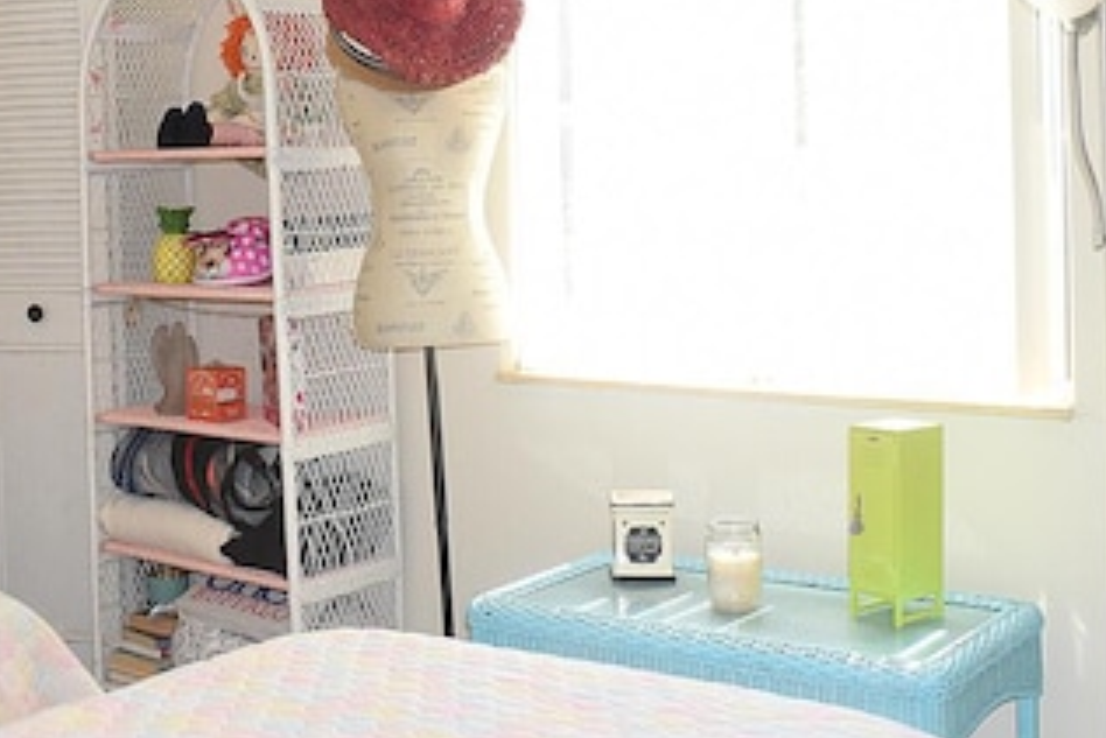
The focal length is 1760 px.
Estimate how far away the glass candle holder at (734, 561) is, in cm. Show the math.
Edge pixels: (734, 517), (734, 615)
Physical size ≈ 16.1 cm
Apparent size = 615 − 517 = 98 px
Distance = focal length × physical size / apparent size = 1760 × 16.1 / 98 = 289.1 cm
